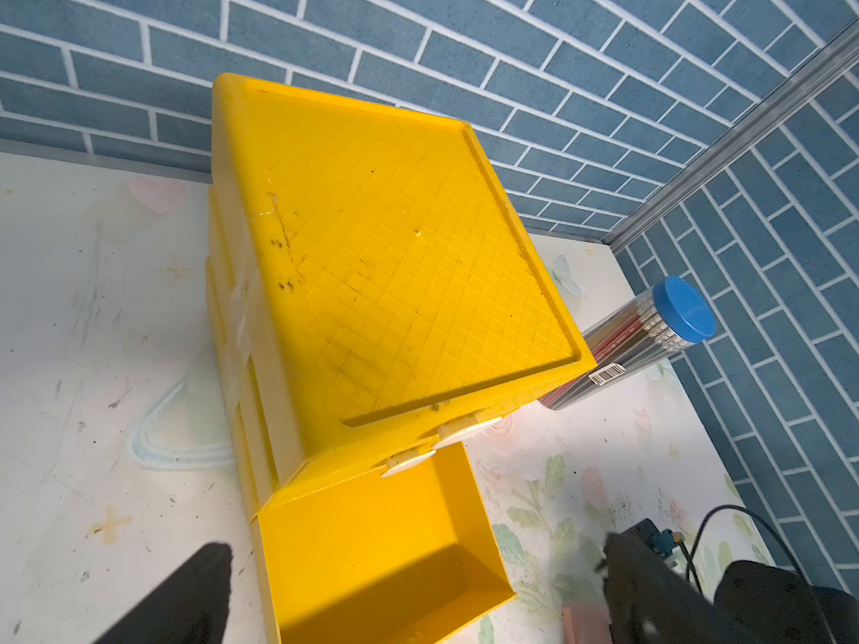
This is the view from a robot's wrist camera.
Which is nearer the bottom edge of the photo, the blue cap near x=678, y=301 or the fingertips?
the fingertips
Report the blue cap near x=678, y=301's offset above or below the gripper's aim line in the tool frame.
down 65 mm
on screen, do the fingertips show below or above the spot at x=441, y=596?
above
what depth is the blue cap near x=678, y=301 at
approx. 379 mm
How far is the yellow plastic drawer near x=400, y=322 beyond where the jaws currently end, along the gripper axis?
approx. 112 mm
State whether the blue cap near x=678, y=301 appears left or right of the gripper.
right
